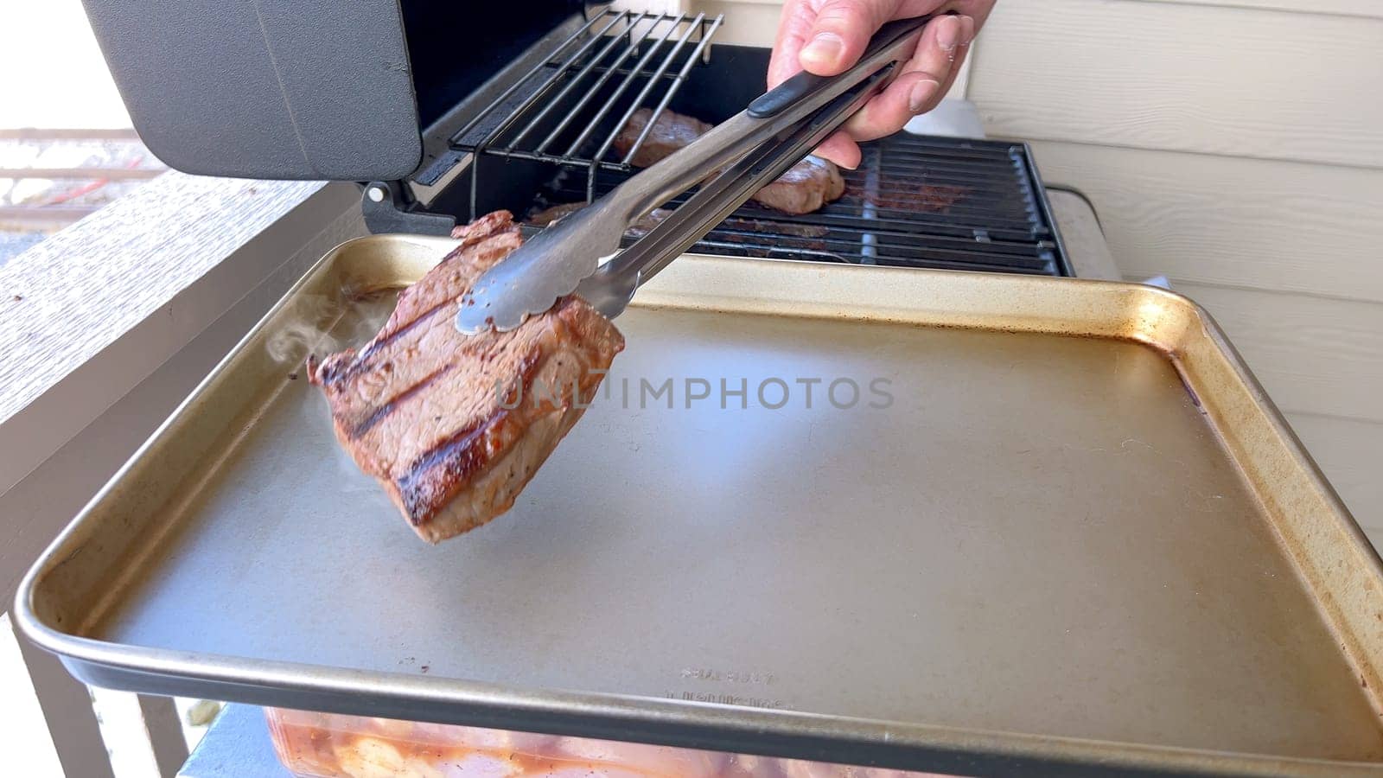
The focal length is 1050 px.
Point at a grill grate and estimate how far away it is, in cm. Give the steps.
Position in the image: (899, 212)
Endpoints: (534, 208), (1048, 212)
Span in pixels = sqrt((1048 - 534)^2 + (212 - 208)^2) = 514 px
True span: about 35.5 cm
Depth = focal length * true span / span in pixels = 1050 * 35.5 / 514 = 72.5 cm
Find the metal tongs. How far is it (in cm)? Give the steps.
Position in the image: (718, 197)
Endpoints: (461, 329), (926, 22)
Span in pixels = sqrt((926 - 461)^2 + (329 - 22)^2) = 557 px
True span: about 24.8 cm
Depth = focal length * true span / span in pixels = 1050 * 24.8 / 557 = 46.8 cm
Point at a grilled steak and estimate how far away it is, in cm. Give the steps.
Position in the image: (463, 391)
Endpoints: (380, 482), (569, 296)
Span in pixels = sqrt((569 - 380)^2 + (482 - 296)^2) = 265 px
True span: about 11.1 cm
Depth = focal length * true span / span in pixels = 1050 * 11.1 / 265 = 44.0 cm
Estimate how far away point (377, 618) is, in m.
0.414
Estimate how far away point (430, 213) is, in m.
0.601
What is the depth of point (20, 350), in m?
0.499
